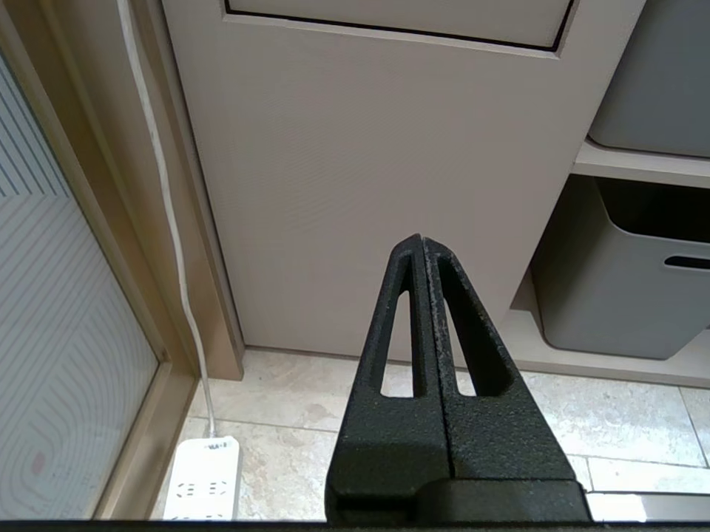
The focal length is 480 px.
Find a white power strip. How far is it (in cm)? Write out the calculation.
Position in the image: (204, 477)
Edges: (171, 477), (238, 479)
Size in pixels = √((238 - 171)² + (479 - 477)²) = 67 px
Actual size ≈ 9.7 cm
Distance from the camera = focal length × actual size / size in pixels = 480 × 9.7 / 67 = 69.5 cm
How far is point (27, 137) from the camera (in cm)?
41.3
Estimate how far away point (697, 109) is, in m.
0.490
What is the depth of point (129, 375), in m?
0.653
